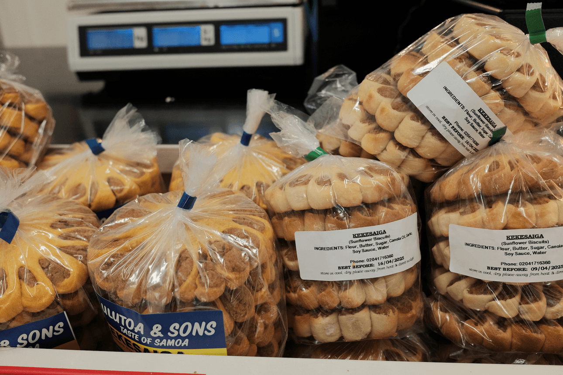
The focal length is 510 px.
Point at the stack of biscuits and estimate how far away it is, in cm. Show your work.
Pixel: (196, 264)
Opposite edges: (99, 229), (283, 298)
Apparent span = √((283 − 99)² + (298 − 229)²) = 197 px
Physical span ≈ 14.4 cm
Depth = focal length × physical span / apparent span = 510 × 14.4 / 197 = 37.3 cm
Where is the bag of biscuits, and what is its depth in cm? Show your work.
Pixel: (345, 242)
Opposite edges: (292, 108), (376, 338)
Apparent span = √((376 − 292)² + (338 − 108)²) = 245 px
Physical span ≈ 19.1 cm
Depth = focal length × physical span / apparent span = 510 × 19.1 / 245 = 39.8 cm
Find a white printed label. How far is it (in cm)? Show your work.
Pixel: (358, 250)
Opposite edges: (298, 260), (419, 244)
Apparent span = √((419 − 298)² + (260 − 244)²) = 122 px
Physical span ≈ 9.3 cm
Depth = focal length × physical span / apparent span = 510 × 9.3 / 122 = 38.9 cm
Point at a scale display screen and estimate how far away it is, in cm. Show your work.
Pixel: (184, 37)
Opposite edges: (80, 40), (286, 34)
Apparent span = √((286 − 80)² + (40 − 34)²) = 206 px
Physical span ≈ 28.6 cm
Depth = focal length × physical span / apparent span = 510 × 28.6 / 206 = 70.8 cm
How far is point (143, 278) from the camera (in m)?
0.361
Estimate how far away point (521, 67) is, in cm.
38.2
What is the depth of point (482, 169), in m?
0.386
